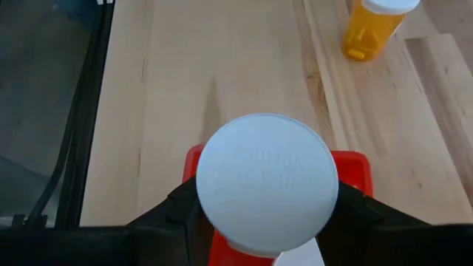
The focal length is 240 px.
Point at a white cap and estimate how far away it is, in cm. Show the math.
Position in the image: (268, 179)
Opposite edges: (226, 125), (308, 239)
Apparent size = √((308 - 226)² + (239 - 125)²) = 140 px
Real size ≈ 4.4 cm
Depth = focal length · real size / apparent size = 240 · 4.4 / 140 = 7.5 cm
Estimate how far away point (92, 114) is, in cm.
24.0
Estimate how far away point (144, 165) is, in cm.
21.6
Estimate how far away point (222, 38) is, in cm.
25.9
